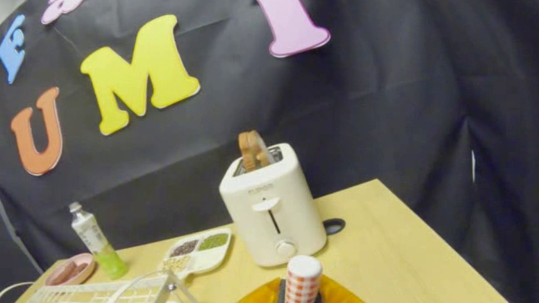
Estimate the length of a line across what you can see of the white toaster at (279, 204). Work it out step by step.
Physical size ≈ 12.4 cm
Opposite edges: (233, 223), (310, 192)
Size in the image = sqrt((310 - 233)^2 + (223 - 192)^2) = 83 px
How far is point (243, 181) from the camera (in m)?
0.365
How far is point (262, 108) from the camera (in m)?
0.668
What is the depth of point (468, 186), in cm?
78.5
